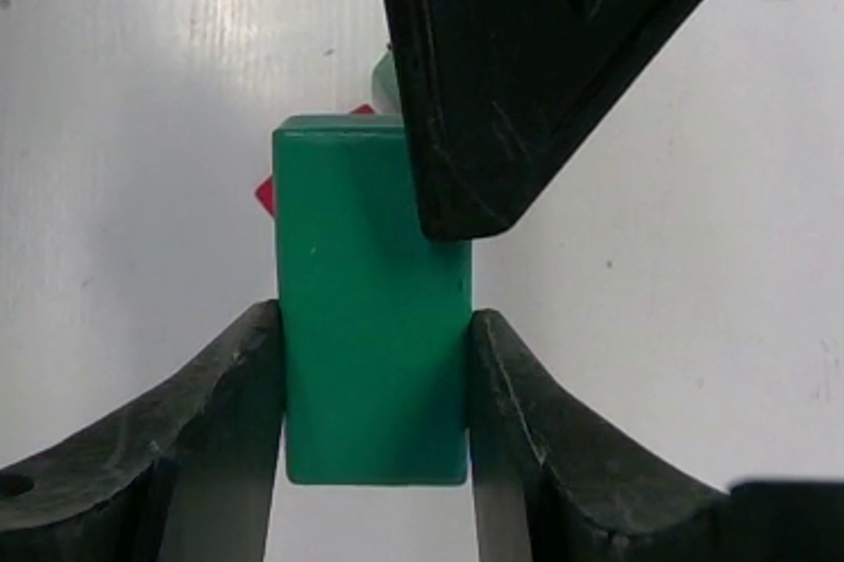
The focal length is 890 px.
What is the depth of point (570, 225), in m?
0.36
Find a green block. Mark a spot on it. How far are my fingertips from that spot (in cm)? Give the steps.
Where the fingertips would meet: pixel (375, 327), depth ≈ 14.9 cm
Green block: pixel (373, 293), depth ≈ 13.7 cm
Forward = object depth − fingertip depth = 13.7 − 14.9 = -1.2 cm
Right of the fingertips ≈ 0.0 cm
Down from the fingertips ≈ -0.7 cm
Straight-line distance = √(forward² + right² + down²) = √((-1.2)² + 0.0² + (-0.7)²) = 1.4 cm
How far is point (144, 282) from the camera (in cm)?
31.3
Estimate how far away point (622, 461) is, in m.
0.08
